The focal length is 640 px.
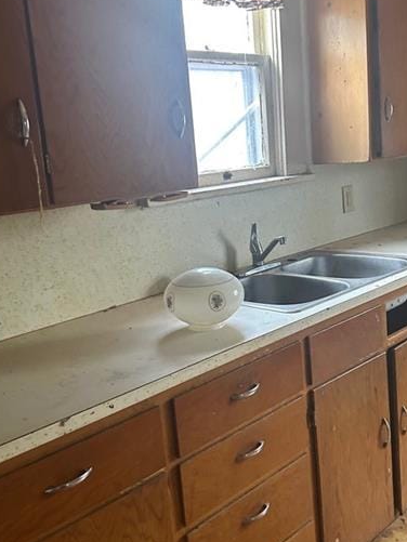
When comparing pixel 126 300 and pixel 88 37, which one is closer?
pixel 88 37

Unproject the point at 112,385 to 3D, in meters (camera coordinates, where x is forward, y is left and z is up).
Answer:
(1.35, 0.19, -0.24)

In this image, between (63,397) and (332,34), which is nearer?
(63,397)

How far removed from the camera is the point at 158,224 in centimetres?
210

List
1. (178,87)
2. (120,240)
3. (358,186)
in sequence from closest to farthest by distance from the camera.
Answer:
(178,87) → (120,240) → (358,186)

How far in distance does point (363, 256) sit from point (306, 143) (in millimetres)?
540

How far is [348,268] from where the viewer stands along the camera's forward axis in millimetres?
2459

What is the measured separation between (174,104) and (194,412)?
31.1 inches

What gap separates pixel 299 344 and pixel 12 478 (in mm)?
838

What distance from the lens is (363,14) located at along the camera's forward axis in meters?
2.38

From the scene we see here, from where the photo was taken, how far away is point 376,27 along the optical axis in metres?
2.43

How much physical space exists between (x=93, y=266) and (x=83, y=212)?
0.16m

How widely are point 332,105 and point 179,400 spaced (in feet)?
5.17

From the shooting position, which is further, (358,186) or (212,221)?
(358,186)

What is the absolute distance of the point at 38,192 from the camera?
1.43 metres

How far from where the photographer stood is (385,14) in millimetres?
2447

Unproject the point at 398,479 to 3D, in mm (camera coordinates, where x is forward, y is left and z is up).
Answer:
(2177, -668, -714)

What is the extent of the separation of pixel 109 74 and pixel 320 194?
4.57ft

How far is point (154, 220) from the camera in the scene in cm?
209

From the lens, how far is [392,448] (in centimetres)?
214

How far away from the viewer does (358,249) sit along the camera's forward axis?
2.56 m

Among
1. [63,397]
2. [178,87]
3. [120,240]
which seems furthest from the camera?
[120,240]

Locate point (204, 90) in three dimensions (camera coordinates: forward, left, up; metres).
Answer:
(2.28, 0.00, 0.65)
